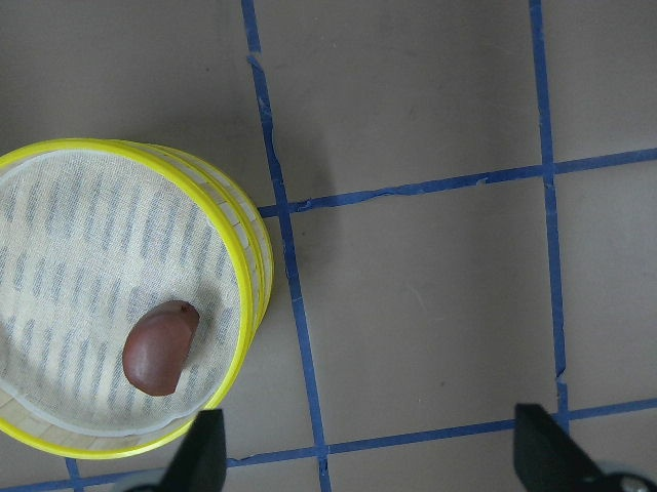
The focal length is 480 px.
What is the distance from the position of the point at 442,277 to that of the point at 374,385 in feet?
0.401

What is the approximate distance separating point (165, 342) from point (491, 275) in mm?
283

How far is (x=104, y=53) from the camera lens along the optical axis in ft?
1.317

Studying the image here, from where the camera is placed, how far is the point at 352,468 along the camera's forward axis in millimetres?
467

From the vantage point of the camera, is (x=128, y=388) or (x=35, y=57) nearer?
(x=128, y=388)

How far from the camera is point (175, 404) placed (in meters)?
0.356

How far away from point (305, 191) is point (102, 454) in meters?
0.254

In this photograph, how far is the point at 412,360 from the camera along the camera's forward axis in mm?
448

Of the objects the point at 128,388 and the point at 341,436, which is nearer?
the point at 128,388

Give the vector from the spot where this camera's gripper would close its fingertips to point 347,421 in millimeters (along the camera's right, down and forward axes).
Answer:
(4, 111, 299)

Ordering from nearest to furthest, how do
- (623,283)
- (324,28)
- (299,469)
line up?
(324,28) < (623,283) < (299,469)

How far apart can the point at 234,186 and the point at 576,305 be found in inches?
12.90

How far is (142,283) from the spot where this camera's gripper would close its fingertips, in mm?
241

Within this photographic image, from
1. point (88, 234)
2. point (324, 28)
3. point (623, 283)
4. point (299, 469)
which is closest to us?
point (88, 234)

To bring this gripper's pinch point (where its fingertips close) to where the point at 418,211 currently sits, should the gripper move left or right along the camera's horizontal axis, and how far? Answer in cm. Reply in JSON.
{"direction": "right", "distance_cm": 6.6}

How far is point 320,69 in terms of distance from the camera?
404mm

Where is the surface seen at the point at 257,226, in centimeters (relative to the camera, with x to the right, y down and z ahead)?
(-6.1, -1.7, 39.6)

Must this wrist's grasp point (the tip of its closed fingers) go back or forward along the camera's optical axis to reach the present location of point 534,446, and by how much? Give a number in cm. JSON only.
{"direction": "back", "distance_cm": 2.9}

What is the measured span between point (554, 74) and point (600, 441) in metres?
0.349

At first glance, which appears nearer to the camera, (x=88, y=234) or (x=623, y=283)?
(x=88, y=234)

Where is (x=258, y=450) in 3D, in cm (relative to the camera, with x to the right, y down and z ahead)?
(-7.0, 19.9, 46.4)

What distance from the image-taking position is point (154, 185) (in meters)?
0.333

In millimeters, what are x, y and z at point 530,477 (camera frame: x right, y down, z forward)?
(57, 66, 135)

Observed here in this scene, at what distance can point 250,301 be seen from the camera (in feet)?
1.036

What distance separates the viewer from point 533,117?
411 mm

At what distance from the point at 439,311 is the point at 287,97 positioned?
23.4 centimetres

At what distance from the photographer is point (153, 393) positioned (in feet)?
1.052
